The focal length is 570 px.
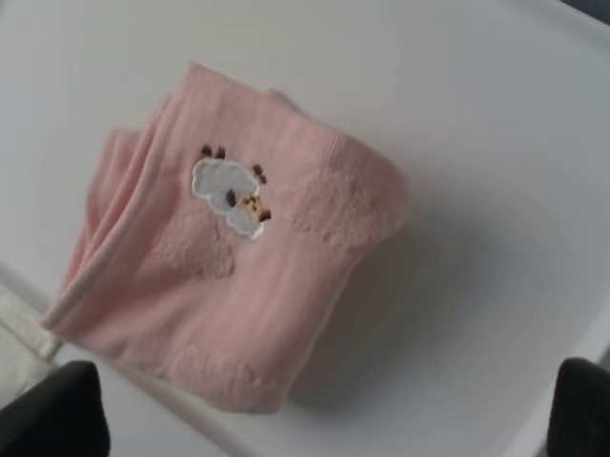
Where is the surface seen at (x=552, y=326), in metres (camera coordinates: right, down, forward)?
(0.114, 0.043, 0.267)

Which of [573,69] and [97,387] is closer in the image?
[97,387]

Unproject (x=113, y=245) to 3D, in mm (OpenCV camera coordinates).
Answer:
(-72, 5, 219)

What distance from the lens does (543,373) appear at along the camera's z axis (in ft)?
0.874

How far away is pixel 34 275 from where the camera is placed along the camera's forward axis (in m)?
0.318

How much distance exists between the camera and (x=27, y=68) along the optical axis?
0.332 metres

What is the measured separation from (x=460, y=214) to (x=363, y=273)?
2.17 inches

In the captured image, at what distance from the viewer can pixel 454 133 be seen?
0.928 ft

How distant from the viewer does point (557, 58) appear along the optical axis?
277 mm

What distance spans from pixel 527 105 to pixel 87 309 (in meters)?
0.218

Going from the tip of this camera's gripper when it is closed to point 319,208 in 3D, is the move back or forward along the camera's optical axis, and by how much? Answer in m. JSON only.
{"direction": "forward", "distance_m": 0.081}

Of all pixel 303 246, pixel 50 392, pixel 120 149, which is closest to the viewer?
pixel 50 392

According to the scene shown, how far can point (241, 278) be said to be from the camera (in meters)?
0.212

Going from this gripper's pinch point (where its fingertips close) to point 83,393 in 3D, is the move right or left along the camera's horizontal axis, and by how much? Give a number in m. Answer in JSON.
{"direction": "left", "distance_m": 0.046}

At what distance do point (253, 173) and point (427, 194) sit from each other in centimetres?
10.6

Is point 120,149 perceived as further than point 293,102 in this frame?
No

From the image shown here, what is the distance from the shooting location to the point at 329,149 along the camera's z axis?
19.8 centimetres

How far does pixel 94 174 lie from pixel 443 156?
0.162m

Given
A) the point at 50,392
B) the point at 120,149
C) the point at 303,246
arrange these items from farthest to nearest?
1. the point at 120,149
2. the point at 303,246
3. the point at 50,392

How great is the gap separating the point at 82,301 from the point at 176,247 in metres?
0.046

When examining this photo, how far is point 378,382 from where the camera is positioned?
11.02 inches

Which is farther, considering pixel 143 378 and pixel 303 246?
pixel 143 378

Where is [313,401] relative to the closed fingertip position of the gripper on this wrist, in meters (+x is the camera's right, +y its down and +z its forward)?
(0.000, 0.053, 0.165)

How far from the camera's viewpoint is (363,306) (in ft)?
0.932

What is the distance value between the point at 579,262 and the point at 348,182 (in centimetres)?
13.5

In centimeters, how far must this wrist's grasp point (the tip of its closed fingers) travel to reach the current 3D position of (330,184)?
9.2

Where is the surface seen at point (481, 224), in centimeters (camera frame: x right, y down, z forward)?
(8.5, -0.4, 27.7)
